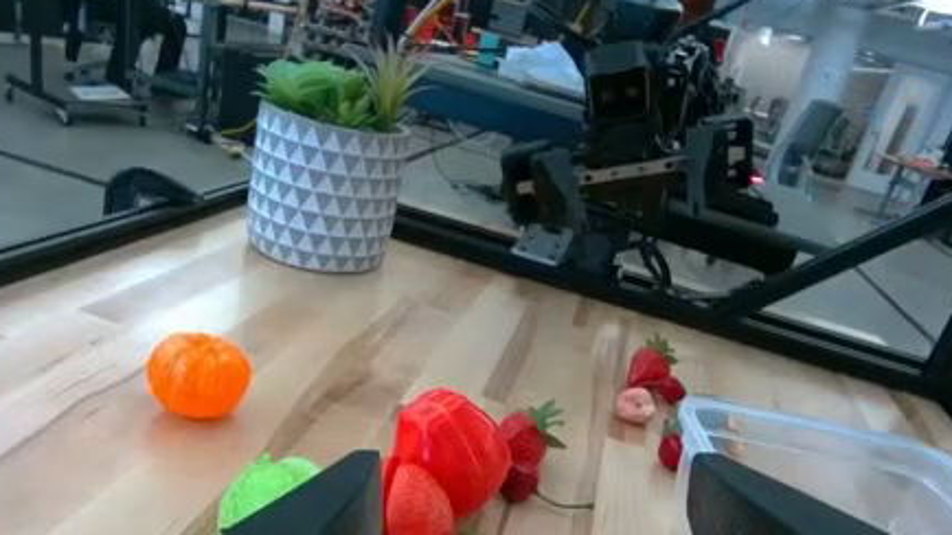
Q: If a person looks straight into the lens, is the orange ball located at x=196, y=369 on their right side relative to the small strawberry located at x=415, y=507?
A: Yes.
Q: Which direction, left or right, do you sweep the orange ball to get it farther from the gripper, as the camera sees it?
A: Left.
